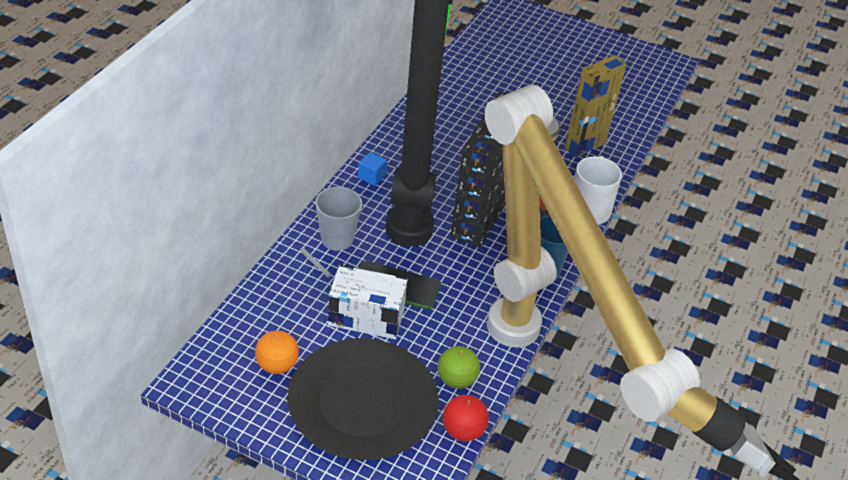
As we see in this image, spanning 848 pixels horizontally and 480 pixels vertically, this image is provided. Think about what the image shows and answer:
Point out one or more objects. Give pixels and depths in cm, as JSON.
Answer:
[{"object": "cube", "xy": [372, 168], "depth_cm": 206.8}]

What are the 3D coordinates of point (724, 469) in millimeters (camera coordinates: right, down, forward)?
(719, 549, 2626)

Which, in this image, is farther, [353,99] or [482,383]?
[353,99]

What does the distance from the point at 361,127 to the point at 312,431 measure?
1131 mm

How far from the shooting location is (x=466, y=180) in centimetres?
190.5

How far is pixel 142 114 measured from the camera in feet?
5.72

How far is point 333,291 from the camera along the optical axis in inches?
70.35

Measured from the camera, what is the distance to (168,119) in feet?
5.97

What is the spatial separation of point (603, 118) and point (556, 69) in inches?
11.02

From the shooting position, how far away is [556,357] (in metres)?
2.83

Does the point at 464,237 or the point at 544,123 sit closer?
the point at 544,123

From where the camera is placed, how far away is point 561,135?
225.0 cm

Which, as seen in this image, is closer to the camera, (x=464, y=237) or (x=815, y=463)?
(x=464, y=237)

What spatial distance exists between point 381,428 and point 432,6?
643 mm

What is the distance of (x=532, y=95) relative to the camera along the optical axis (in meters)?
1.60

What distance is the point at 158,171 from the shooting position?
185.4 cm

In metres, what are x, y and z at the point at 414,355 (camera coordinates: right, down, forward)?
(-0.015, 0.188, 1.788)

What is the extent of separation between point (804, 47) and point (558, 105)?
200.2 cm
